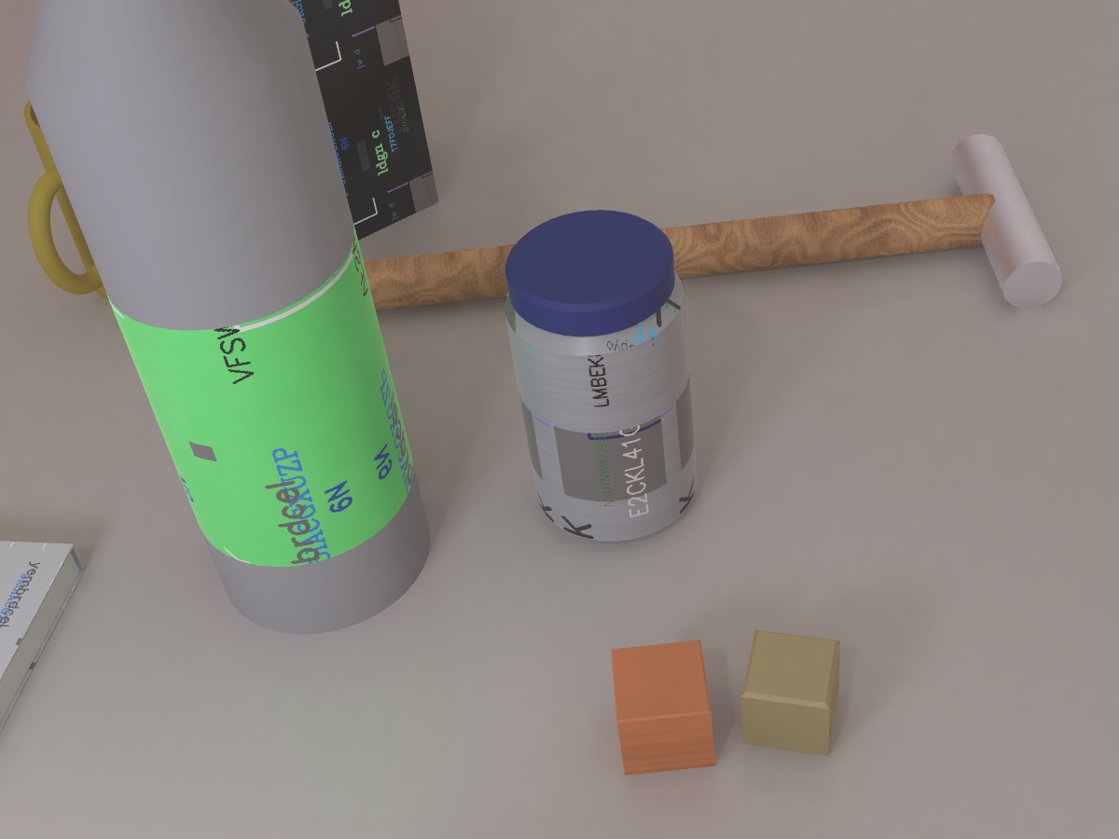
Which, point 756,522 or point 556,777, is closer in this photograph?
point 556,777

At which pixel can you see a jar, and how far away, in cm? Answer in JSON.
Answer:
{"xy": [602, 373], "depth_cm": 53.7}

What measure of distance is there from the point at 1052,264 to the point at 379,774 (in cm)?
37.4

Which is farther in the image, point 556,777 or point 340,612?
point 340,612

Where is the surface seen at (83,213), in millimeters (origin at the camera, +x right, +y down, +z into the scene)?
(-151, -65, 468)

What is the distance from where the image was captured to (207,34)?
1.416ft

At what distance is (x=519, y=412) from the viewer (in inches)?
26.39

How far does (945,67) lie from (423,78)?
312 millimetres

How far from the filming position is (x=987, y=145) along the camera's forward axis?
0.740 meters

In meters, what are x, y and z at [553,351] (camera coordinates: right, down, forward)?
(-0.002, -0.024, 0.535)

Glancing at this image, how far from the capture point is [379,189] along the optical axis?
779 millimetres

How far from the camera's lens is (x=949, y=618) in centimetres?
55.6

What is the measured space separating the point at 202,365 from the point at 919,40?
1.802 feet

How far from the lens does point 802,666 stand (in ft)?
1.673

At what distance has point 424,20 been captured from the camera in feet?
3.181

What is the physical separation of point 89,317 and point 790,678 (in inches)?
17.17

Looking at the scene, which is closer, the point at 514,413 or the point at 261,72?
the point at 261,72

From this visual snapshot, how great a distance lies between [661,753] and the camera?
0.512m
